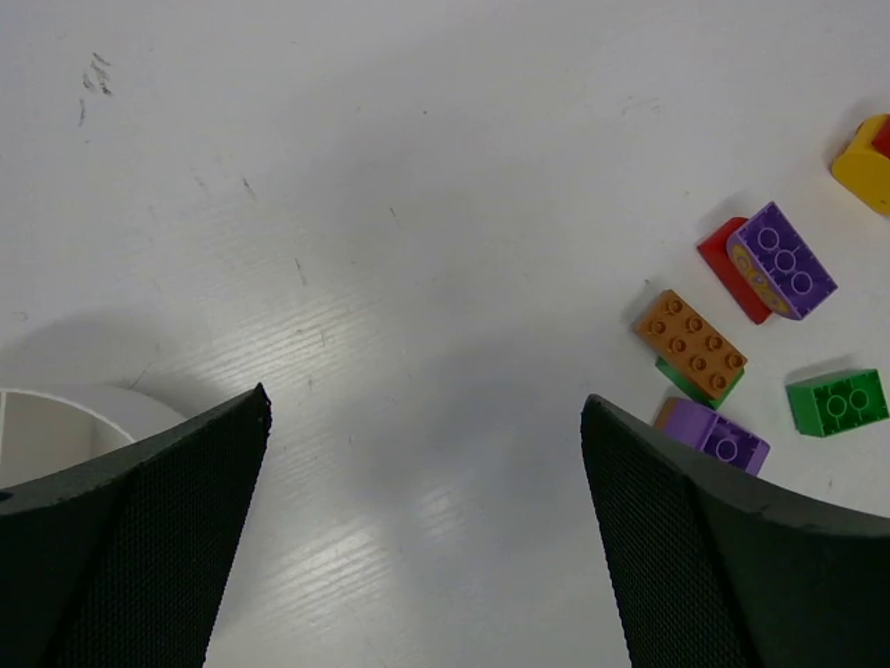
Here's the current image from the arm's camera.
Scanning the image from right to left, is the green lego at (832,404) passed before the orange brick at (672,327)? Yes.
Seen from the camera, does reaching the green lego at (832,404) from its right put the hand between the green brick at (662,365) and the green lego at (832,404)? No.
